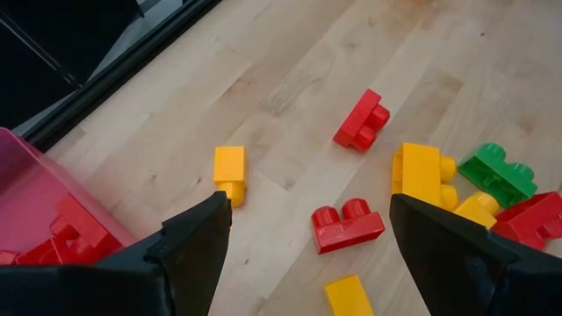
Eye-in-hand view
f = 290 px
Question: With scissors working up from the picture's bottom, which of the red brick at (348, 224) or the small yellow brick at (230, 171) do they reach first?
Answer: the red brick

Question: To crop this photo so the small yellow brick at (230, 171) is cut out but the red brick at (348, 224) stays in, which side should be trimmed: left or right?
Answer: left

Question: Going to the red brick at (348, 224) and then back again, does the gripper move rightward first, in the camera's view?
Answer: yes

